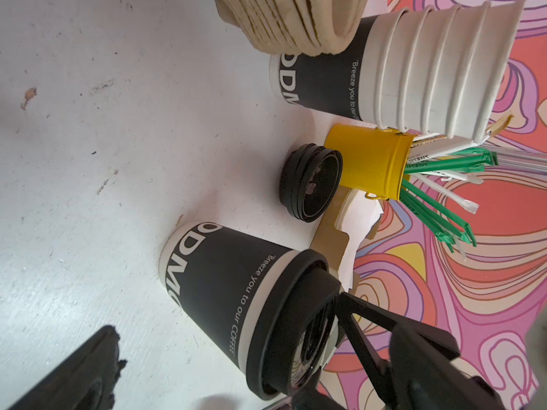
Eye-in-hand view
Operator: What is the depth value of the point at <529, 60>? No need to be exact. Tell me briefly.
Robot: The camera is separated from the point at <529, 60> by 0.57 metres.
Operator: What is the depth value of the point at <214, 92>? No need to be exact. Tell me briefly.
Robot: The camera is separated from the point at <214, 92> by 0.21 metres.
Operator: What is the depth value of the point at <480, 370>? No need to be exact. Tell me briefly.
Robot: The camera is separated from the point at <480, 370> by 0.69 metres.
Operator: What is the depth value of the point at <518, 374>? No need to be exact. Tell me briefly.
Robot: The camera is separated from the point at <518, 374> by 0.66 metres.
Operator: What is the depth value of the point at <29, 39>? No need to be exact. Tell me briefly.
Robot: The camera is separated from the point at <29, 39> by 0.11 metres.
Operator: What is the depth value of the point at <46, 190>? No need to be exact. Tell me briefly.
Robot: The camera is separated from the point at <46, 190> by 0.14 metres.
